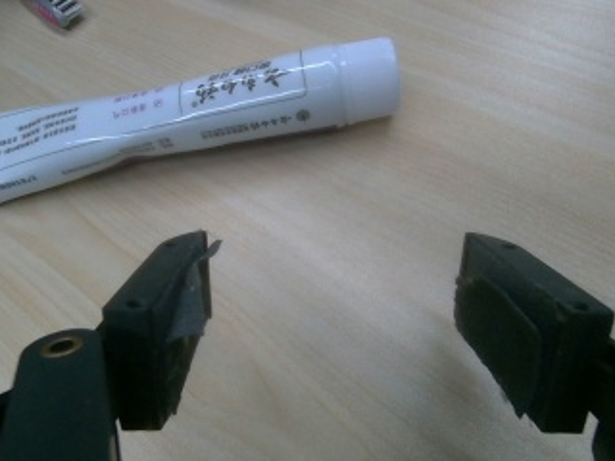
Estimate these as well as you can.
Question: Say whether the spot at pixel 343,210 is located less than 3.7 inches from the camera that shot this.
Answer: no

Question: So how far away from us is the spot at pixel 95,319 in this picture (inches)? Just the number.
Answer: 5.6

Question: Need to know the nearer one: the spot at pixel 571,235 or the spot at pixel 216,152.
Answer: spot at pixel 571,235

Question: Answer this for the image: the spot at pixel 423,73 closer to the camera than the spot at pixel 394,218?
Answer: no

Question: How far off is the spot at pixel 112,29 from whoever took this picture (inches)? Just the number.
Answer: 8.8

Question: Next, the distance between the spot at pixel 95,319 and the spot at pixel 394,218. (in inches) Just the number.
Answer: 4.3

